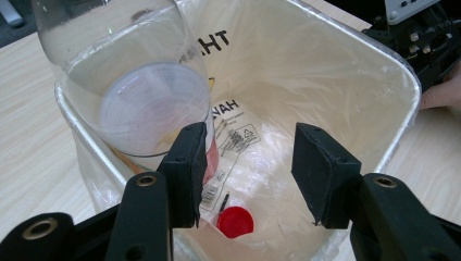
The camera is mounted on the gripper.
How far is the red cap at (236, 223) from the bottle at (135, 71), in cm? Roughly 17.3 cm.
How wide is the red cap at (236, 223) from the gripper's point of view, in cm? The red cap at (236, 223): about 3.1 cm.
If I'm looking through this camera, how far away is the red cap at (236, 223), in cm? About 21.7 cm.
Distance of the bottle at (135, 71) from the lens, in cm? 8.9 cm.
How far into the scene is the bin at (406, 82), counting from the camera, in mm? Its depth is about 136 mm.
